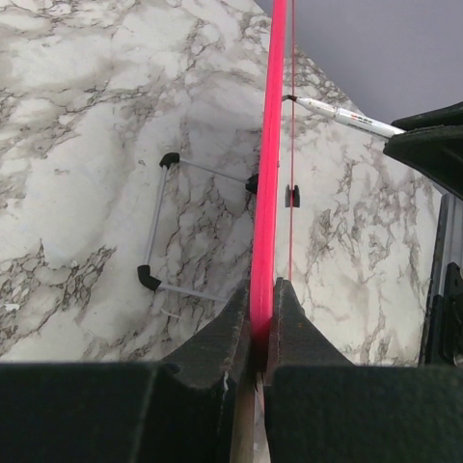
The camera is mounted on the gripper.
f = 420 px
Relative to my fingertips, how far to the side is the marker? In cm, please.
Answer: Looks like 5.3cm right.
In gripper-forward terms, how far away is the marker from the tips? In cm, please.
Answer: Roughly 15.9cm ahead of the tips.
